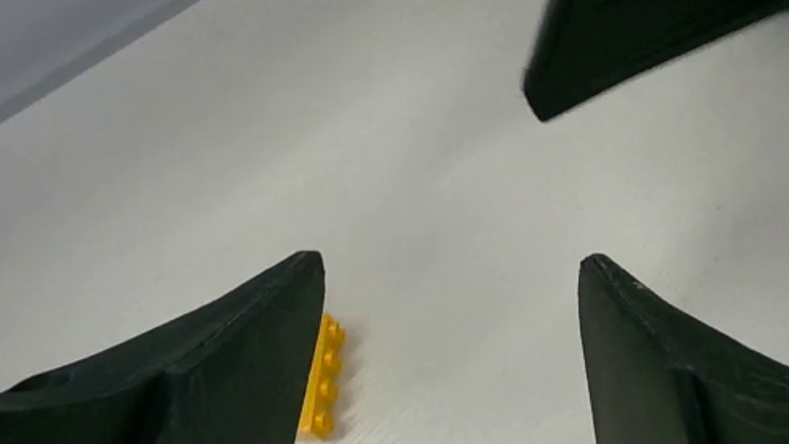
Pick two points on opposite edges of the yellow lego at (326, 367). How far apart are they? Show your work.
Physical size ≈ 5.9 cm
Edge pixels: (314, 435), (336, 321)
Size in pixels = sqrt((336 - 314)^2 + (435 - 321)^2) = 116 px
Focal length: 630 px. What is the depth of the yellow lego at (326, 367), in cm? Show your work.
Distance = focal length * physical size / size in pixels = 630 * 5.9 / 116 = 32.0 cm
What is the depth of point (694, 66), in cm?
45.9
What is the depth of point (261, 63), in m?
0.469
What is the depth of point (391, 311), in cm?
37.3
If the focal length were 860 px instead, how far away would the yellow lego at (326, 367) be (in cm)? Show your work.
Distance = focal length * physical size / size in pixels = 860 * 5.9 / 116 = 43.7 cm
